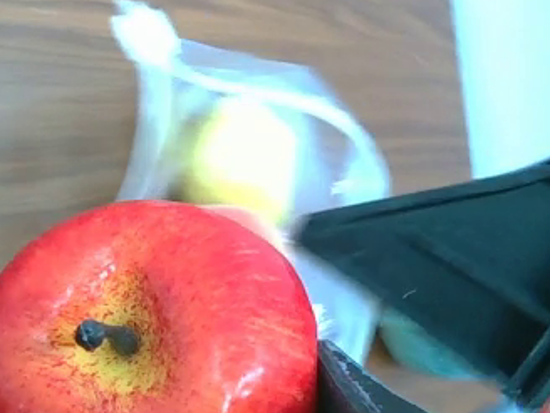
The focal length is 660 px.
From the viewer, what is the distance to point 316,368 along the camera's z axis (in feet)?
0.403

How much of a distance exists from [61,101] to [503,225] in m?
0.263

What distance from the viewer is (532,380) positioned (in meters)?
0.187

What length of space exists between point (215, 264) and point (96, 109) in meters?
0.290

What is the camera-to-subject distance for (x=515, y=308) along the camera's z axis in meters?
0.197

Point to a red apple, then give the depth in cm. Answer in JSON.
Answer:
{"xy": [141, 341], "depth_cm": 11.2}

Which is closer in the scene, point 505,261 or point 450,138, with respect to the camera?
point 505,261

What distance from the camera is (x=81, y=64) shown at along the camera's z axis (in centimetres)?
38.1

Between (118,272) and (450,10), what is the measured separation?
2.126ft

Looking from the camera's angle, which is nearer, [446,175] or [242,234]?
[242,234]

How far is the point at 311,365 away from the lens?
12.1 cm

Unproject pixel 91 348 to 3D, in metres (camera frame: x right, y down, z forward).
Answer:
(-0.032, 0.025, 0.109)

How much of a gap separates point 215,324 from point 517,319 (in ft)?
0.382

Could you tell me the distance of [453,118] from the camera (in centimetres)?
67.7

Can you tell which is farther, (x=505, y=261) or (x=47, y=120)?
(x=47, y=120)

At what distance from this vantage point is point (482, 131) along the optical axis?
2.465ft

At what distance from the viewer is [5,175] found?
339mm

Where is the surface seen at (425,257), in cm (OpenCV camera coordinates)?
(4.5, 1.6, 20.6)
